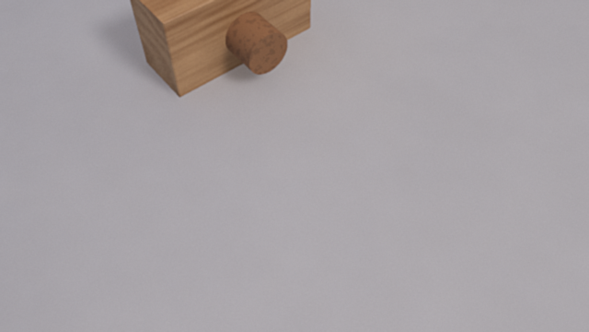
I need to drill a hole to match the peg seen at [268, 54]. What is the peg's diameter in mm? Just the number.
20
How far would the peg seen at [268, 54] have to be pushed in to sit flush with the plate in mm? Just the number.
17
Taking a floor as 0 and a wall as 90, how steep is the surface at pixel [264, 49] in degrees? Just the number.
90
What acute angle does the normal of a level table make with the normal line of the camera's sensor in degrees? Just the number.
37
